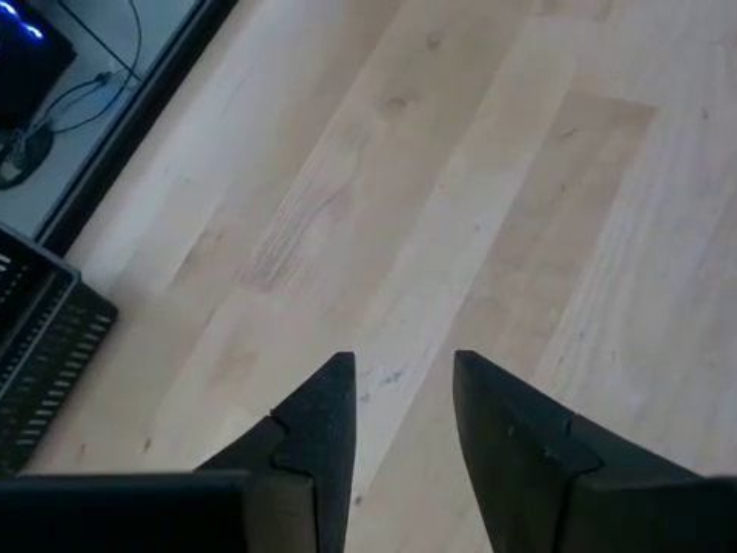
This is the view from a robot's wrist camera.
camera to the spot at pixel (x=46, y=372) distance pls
29.9 centimetres from the camera.
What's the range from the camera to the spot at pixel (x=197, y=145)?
Its depth is about 37.7 centimetres.
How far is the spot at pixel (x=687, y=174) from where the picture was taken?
25.1 centimetres, roughly.
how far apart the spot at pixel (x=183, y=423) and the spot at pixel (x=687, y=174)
Roughly 30.5 centimetres in a straight line.
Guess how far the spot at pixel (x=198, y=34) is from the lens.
Close to 41.5 centimetres.
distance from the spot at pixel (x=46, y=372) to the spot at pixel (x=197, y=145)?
~19.0 centimetres
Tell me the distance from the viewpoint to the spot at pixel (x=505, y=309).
Looks like 25.5 centimetres.
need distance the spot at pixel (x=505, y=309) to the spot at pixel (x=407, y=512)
About 11.0 centimetres, straight-line.
